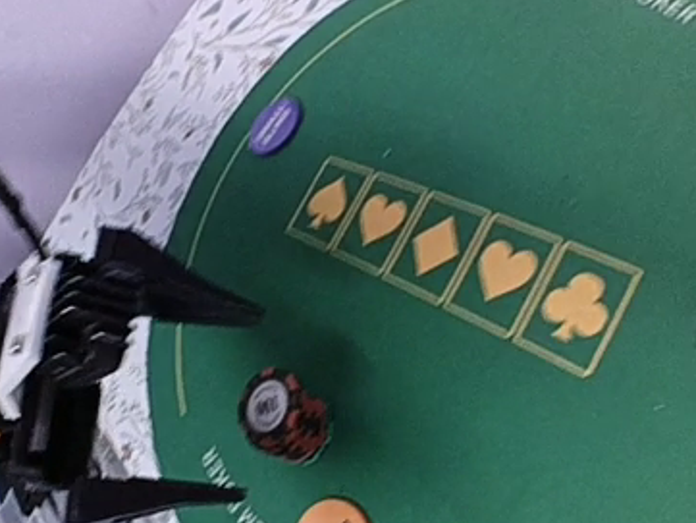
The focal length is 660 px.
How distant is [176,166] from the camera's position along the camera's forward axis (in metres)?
0.55

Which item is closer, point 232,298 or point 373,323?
point 232,298

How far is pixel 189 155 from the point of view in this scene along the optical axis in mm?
542

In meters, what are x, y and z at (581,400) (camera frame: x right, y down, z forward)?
(0.106, 0.061, 0.280)

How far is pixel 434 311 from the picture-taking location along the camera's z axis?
0.34m

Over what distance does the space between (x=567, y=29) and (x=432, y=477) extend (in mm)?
266

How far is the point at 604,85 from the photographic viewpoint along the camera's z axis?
334 mm

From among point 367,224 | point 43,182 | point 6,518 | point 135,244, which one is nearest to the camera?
point 135,244

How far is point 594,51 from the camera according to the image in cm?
34.6

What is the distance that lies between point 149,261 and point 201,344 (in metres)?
0.17

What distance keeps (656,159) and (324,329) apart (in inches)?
8.16

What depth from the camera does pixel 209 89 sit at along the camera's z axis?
1.854ft

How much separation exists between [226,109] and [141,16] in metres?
0.26

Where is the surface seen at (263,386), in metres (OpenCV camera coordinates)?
(-0.043, 0.064, 0.330)

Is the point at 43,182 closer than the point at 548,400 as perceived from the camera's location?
No

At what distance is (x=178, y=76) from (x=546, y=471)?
0.50 meters

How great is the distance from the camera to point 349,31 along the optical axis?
477 millimetres

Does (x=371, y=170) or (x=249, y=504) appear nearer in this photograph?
(x=249, y=504)

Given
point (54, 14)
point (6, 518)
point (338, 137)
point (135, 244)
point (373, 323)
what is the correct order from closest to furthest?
point (135, 244) < point (373, 323) < point (338, 137) < point (6, 518) < point (54, 14)

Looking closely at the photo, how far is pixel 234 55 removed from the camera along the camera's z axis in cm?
56.4

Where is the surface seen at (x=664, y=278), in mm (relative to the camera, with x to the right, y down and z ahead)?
(145, 5, 278)

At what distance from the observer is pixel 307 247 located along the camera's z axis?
416 millimetres

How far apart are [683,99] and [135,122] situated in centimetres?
50.4
